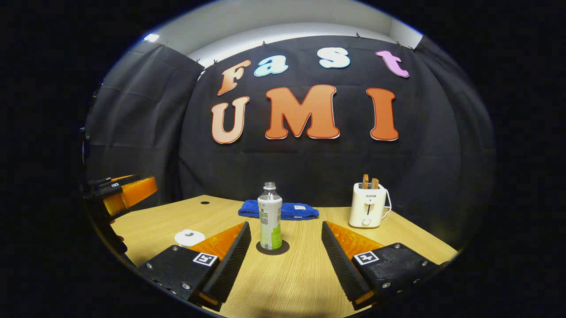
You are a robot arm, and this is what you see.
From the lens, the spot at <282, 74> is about 0.613 m away.
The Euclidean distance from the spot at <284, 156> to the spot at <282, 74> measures 0.494 m.
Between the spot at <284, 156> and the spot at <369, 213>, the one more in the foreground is the spot at <369, 213>.
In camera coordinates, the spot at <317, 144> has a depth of 0.536 m.
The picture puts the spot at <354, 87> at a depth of 0.479 m.
